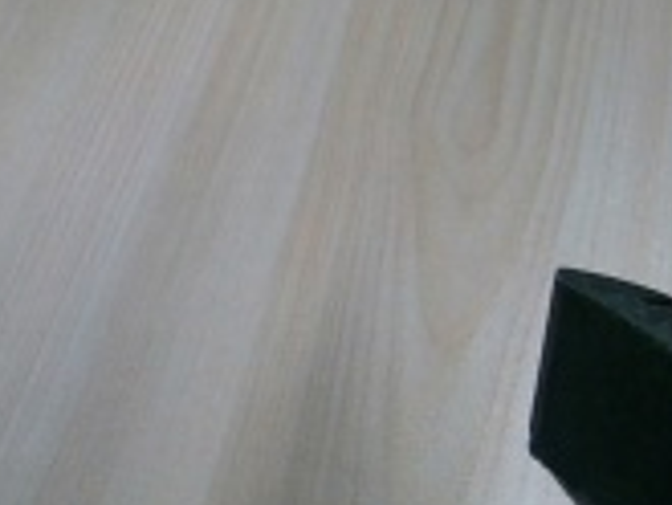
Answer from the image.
Has the surface at (193, 421) got more than 8 cm of space between it and the camera? Write 1 for yes and 0 for no.
Answer:
1
The surface at (629, 87) — depth, in centimeters?
Answer:
22.5
Can you tell if the surface at (429, 327) is more than 50 cm away from the camera? Write 1 for yes and 0 for no.
Answer:
0
what's the gap in depth from the surface at (608, 425) to the surface at (531, 226)
Answer in centimeters.
Answer:
10.2
From this vantage point, how far off is the surface at (348, 59), in centimeters?
Answer:
22.0
Tell me how far it is between the surface at (531, 226) and the surface at (348, 59). Answer in centimeters.
Answer:
6.0
Please tell me the depth of the surface at (568, 140) as seen from the camera. Answer in centimeters.
Answer:
21.4
